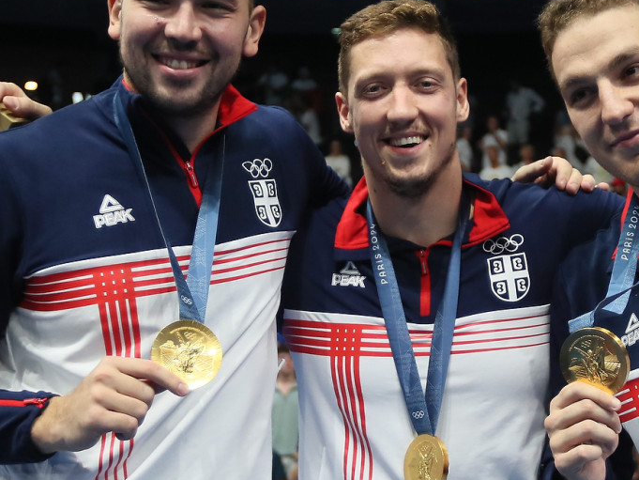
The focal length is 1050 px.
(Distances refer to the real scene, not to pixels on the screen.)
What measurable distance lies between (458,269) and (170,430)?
0.76 metres

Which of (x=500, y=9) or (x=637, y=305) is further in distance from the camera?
(x=500, y=9)

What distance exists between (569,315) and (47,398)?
1.12 metres

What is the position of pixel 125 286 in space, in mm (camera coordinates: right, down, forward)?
(-409, 100, 2307)

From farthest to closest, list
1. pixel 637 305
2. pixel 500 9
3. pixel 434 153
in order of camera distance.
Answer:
pixel 500 9 → pixel 434 153 → pixel 637 305

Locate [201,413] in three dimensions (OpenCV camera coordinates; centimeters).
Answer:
(-25, 38, 230)

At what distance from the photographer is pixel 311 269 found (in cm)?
265

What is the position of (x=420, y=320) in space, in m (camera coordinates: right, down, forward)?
(0.24, 0.19, 2.51)

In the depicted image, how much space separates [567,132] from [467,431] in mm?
12530

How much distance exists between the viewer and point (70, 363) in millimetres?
2291

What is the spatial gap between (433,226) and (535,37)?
16.7 metres

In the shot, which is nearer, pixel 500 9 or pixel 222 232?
pixel 222 232

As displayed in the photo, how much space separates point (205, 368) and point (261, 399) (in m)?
0.29

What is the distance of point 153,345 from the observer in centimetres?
223

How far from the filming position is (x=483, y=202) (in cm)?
261

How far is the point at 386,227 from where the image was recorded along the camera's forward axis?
2.62 metres

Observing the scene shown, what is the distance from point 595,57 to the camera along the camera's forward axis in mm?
2152

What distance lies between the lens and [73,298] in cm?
229

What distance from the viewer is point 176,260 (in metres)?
2.33

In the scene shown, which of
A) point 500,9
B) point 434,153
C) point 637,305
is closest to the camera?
point 637,305

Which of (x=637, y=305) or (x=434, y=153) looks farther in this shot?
(x=434, y=153)

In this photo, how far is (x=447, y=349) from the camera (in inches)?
95.6

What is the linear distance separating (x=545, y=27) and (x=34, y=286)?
4.04 feet
